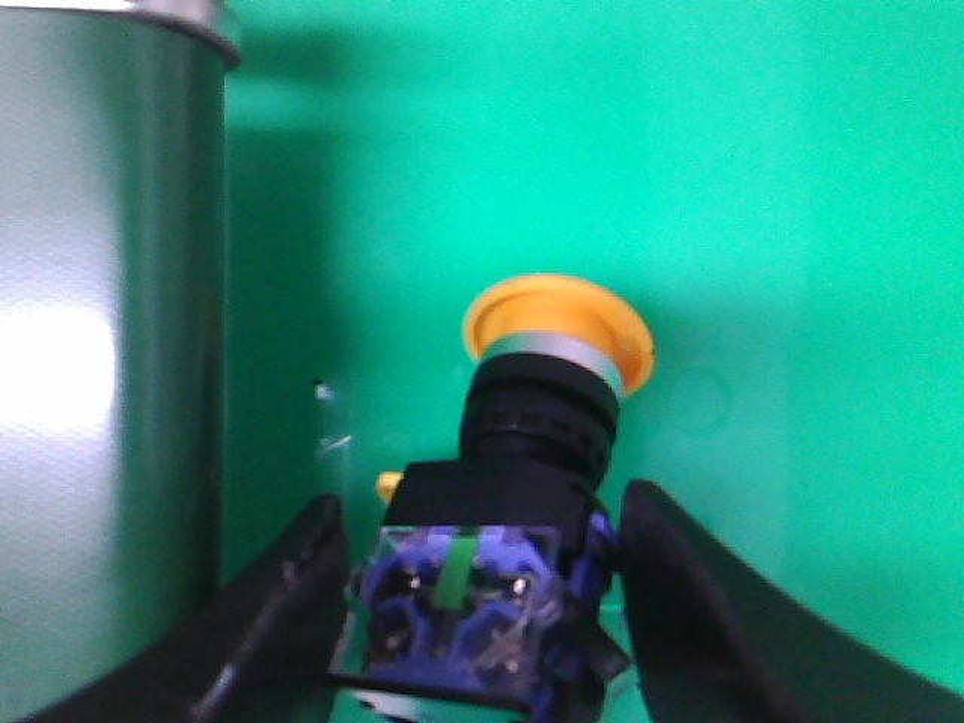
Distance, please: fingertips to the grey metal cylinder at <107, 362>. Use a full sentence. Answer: The gap from the gripper tips to the grey metal cylinder at <107, 362> is around 6.2 cm.
